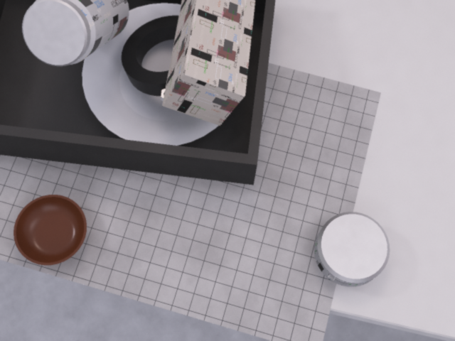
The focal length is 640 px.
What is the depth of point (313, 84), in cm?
85.8
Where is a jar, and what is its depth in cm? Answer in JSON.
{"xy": [72, 28], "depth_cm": 68.9}
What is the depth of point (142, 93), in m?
0.841
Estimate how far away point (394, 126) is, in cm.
84.0
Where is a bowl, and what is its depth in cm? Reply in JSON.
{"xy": [50, 229], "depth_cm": 78.2}
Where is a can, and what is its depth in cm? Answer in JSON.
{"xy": [351, 249], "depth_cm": 74.9}
